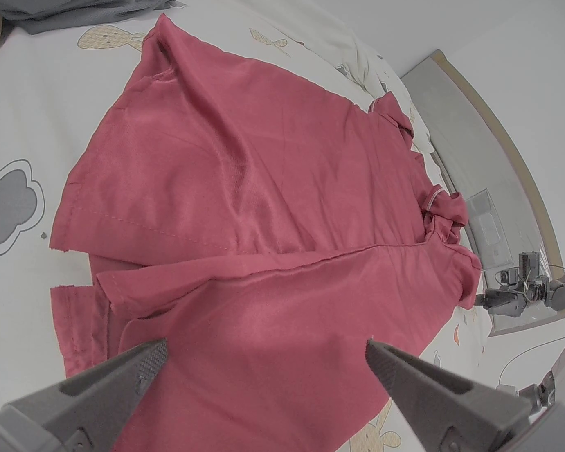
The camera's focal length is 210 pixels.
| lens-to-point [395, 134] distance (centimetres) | 36.1 |
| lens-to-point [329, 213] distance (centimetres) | 17.5 |
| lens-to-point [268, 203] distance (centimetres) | 13.0 |
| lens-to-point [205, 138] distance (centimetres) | 12.2 |
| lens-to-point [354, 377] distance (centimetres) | 10.5 |
